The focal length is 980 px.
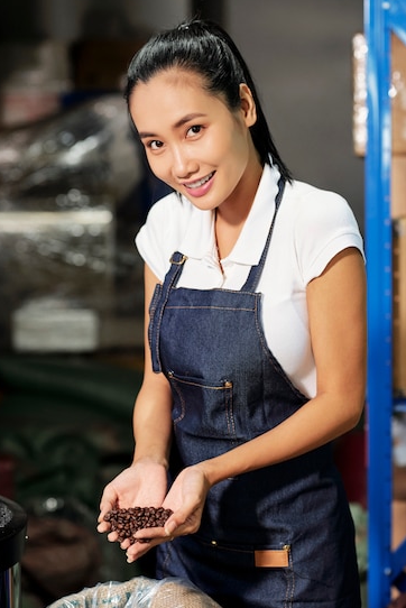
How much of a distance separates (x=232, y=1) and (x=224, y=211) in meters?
3.42

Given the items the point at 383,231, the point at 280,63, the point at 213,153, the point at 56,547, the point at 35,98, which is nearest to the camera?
the point at 213,153

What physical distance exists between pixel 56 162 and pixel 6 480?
6.79ft

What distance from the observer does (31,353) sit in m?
5.62

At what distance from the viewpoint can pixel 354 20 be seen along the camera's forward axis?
4.75 metres

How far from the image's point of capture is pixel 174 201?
5.88ft

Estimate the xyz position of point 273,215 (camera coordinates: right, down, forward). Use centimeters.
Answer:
(12, -15, 162)

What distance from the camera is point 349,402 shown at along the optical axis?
5.03 feet

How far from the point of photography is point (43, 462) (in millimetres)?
4705

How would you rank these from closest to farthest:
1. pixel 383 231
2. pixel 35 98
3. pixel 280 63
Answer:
pixel 383 231
pixel 280 63
pixel 35 98

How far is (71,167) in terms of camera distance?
556cm

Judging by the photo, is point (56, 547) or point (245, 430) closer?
point (245, 430)

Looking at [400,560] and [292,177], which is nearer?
[292,177]

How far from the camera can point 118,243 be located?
18.7ft

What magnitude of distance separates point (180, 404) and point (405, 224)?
138 centimetres

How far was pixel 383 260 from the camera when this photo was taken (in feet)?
9.38

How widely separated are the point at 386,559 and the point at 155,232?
155cm

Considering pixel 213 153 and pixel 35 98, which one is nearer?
pixel 213 153

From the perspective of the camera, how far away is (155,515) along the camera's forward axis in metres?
1.43

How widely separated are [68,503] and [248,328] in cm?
285

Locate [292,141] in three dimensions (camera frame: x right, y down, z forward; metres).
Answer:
(0.43, -0.78, 4.71)

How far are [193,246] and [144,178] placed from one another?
4022 mm

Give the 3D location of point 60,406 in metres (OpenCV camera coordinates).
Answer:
(-0.75, 0.54, 5.11)
